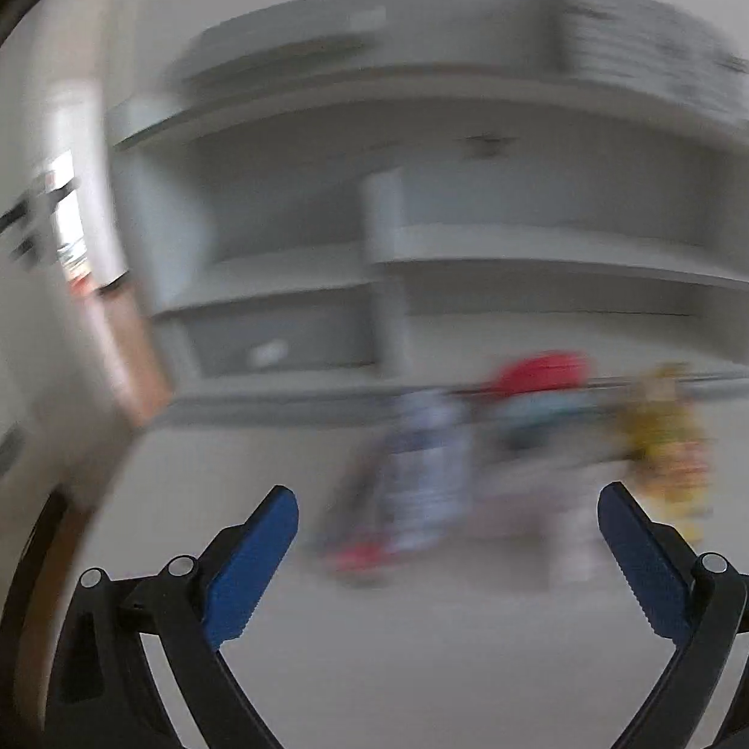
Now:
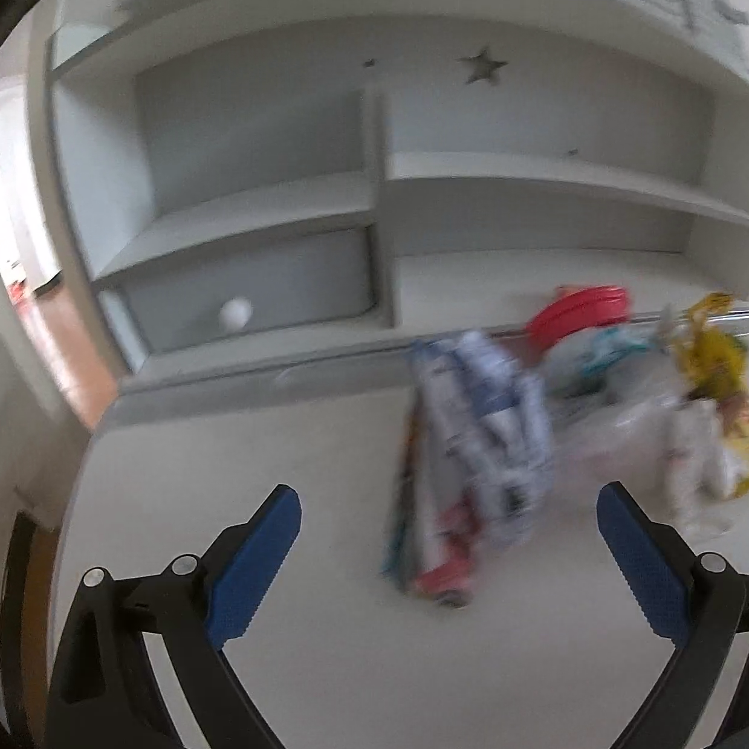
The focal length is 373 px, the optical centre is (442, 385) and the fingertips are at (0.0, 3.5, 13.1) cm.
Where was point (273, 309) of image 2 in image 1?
[299, 353]
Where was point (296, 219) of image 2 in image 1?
[315, 287]
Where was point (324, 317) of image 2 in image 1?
[341, 363]
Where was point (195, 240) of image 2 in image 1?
[235, 295]
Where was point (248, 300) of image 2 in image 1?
[278, 344]
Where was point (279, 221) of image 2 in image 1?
[302, 288]
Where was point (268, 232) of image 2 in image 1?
[293, 295]
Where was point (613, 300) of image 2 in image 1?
[563, 368]
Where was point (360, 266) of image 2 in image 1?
[370, 324]
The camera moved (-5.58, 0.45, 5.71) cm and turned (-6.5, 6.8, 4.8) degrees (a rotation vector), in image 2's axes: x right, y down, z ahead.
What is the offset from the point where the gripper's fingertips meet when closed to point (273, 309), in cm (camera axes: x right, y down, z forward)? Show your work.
Match in image 1: (299, 353)
Lens distortion: too large to triangulate
Depth by eye ~ 28.6 cm
Right of the camera ~ -14.3 cm
Down from the camera ~ -6.3 cm
From the fingertips = (right, down, depth) - fingertips = (-14.3, -6.3, 28.6) - (0.0, 3.5, 13.1) = (-14.3, -9.8, 15.5) cm
Is that point where the fingertips would close? no
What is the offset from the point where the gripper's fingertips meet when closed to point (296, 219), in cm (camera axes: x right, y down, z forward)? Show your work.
Match in image 1: (315, 287)
Lens distortion: too large to triangulate
Depth by eye ~ 22.4 cm
Right of the camera ~ -10.1 cm
Down from the camera ~ -11.4 cm
From the fingertips = (right, down, depth) - fingertips = (-10.1, -11.4, 22.4) - (0.0, 3.5, 13.1) = (-10.1, -14.9, 9.3) cm
Is that point where the fingertips would close? no
